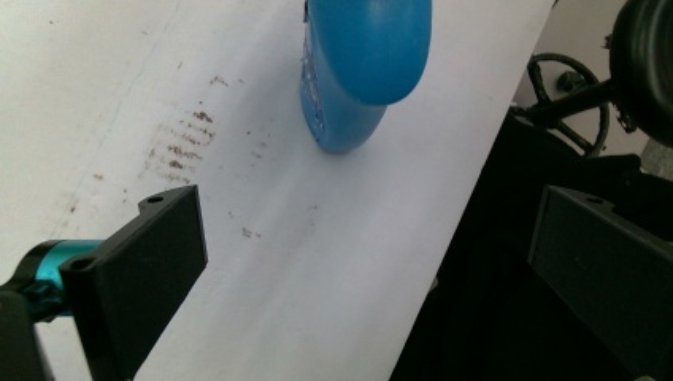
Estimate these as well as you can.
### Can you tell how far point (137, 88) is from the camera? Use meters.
About 0.283 m.

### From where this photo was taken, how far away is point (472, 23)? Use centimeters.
I'd estimate 31.9 cm.

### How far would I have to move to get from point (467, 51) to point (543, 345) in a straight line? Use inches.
I'd say 11.4 in.

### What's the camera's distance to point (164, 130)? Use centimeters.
Somewhere near 28.3 cm.

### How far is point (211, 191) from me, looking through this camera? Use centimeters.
The camera is 28.5 cm from point (211, 191).

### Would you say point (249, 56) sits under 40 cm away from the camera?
yes

